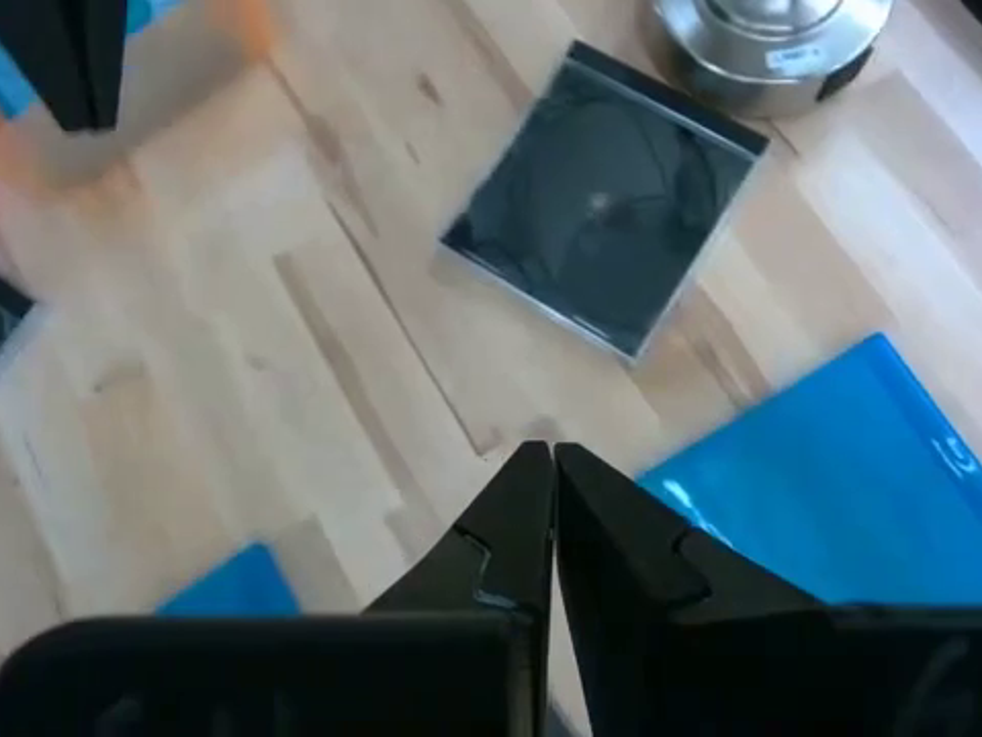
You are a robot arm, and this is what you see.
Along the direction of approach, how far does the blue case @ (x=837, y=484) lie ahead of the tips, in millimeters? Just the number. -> 180
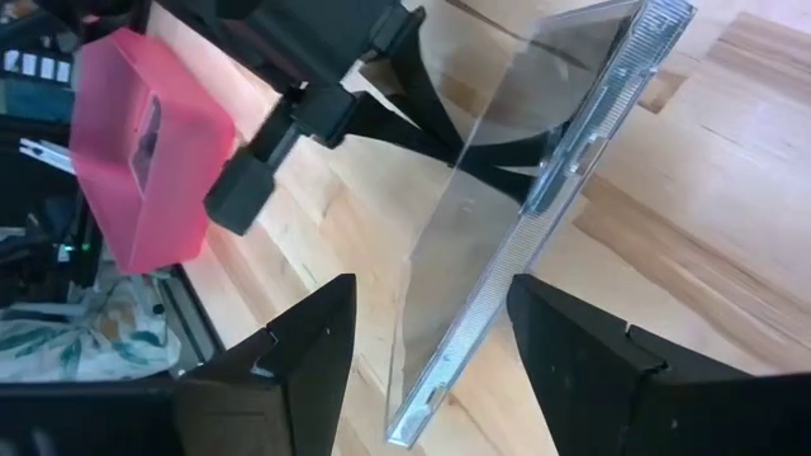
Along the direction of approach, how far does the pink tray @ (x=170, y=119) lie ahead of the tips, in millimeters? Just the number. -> 250
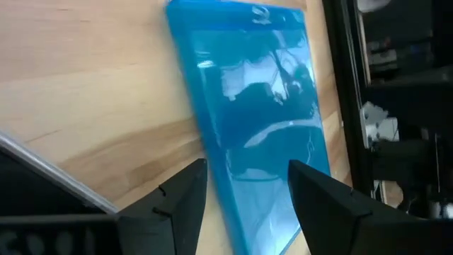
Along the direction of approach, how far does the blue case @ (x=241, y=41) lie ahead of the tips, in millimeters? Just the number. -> 55
